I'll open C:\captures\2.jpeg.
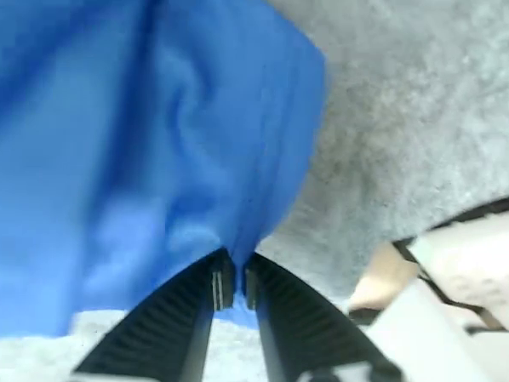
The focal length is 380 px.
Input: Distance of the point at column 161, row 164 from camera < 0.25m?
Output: Yes.
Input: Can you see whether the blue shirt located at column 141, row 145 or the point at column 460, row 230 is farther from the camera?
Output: Of the blue shirt located at column 141, row 145 and the point at column 460, row 230, the one farther from the camera is the point at column 460, row 230.
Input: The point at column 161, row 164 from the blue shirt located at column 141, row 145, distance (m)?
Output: Taking depth into account, the point at column 161, row 164 and the blue shirt located at column 141, row 145 are 0.008m apart.
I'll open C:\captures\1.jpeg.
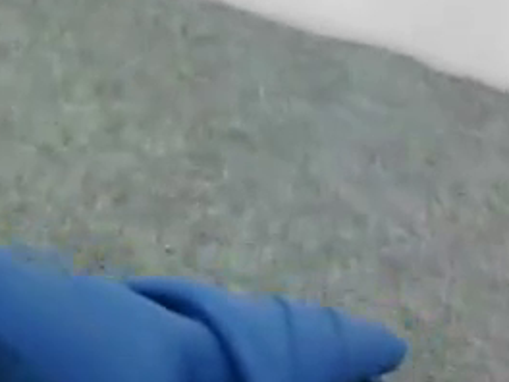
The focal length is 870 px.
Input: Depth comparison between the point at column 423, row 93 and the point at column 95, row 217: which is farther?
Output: Of the point at column 423, row 93 and the point at column 95, row 217, the one with the larger depth is the point at column 423, row 93.
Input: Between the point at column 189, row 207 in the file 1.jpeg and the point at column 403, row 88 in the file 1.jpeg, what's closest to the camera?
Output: Measured from the camera, the closer of the point at column 189, row 207 in the file 1.jpeg and the point at column 403, row 88 in the file 1.jpeg is the point at column 189, row 207 in the file 1.jpeg.
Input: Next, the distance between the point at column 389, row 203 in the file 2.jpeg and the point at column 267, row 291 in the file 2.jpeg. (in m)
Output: distance from the point at column 389, row 203 in the file 2.jpeg to the point at column 267, row 291 in the file 2.jpeg is roughly 0.061m
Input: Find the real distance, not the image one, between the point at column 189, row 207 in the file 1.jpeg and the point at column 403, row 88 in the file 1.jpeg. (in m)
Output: The distance of the point at column 189, row 207 in the file 1.jpeg from the point at column 403, row 88 in the file 1.jpeg is about 0.147m.
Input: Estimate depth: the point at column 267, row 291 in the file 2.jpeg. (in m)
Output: The scene depth at the point at column 267, row 291 in the file 2.jpeg is 0.112m.
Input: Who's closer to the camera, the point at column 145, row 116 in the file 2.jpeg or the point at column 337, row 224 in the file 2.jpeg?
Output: The nearer to the camera, of the point at column 145, row 116 in the file 2.jpeg and the point at column 337, row 224 in the file 2.jpeg, is the point at column 145, row 116 in the file 2.jpeg.
